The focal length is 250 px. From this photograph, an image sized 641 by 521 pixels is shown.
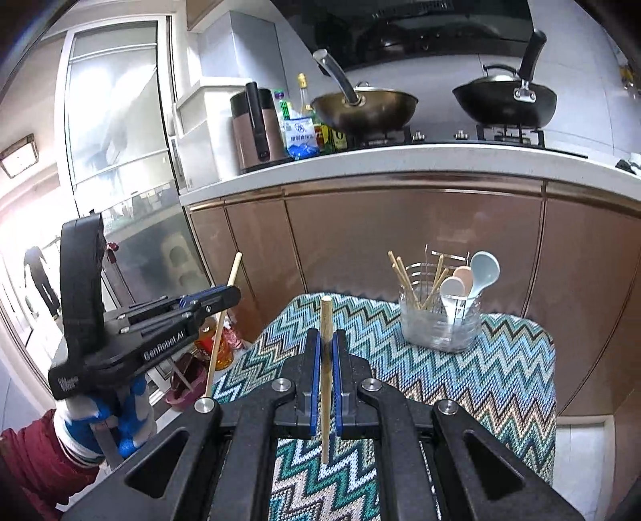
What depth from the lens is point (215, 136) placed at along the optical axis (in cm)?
62.6

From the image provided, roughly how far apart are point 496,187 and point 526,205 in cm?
6.6

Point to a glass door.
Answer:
[119, 140]

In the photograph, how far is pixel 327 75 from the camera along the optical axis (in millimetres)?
816

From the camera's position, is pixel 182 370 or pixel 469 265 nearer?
pixel 469 265

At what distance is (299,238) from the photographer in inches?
24.83

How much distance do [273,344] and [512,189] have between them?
554 mm

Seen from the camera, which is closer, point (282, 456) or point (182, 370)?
point (282, 456)

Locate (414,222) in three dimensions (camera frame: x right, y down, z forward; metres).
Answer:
(0.170, -0.097, 0.451)

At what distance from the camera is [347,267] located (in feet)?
1.948

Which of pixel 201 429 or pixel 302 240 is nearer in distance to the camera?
pixel 201 429

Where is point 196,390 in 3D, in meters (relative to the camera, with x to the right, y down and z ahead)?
(-0.562, 0.510, 0.878)

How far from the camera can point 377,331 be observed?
0.490 m

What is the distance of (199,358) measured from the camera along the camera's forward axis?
104.1cm

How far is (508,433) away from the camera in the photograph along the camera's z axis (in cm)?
22.0

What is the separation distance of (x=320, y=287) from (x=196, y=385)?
75.5 centimetres

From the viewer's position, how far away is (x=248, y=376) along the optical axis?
43.8 centimetres

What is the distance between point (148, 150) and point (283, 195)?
840mm
